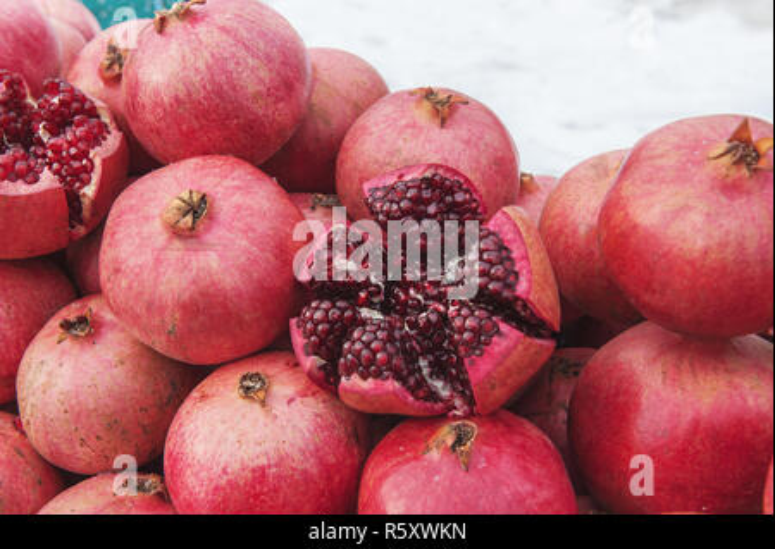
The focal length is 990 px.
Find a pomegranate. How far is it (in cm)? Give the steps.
Position in the image: (429, 314)
Opposite edges: (302, 362), (546, 262)
Span in the image = √((546 − 302)² + (362 − 262)²) = 264 px
Real span ≈ 10.6 cm
Distance = focal length × real span ÷ span in the image = 990 × 10.6 ÷ 264 = 39.8 cm
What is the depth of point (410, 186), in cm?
43.5
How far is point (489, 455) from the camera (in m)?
0.38
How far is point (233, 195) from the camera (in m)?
0.44
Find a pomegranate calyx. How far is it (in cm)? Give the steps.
Position in the image: (455, 441)
Opposite edges: (427, 443), (474, 439)
Span in the image = √((474 − 427)² + (443 − 439)²) = 47 px
Real span ≈ 1.8 cm
Distance = focal length × real span ÷ span in the image = 990 × 1.8 ÷ 47 = 37.9 cm
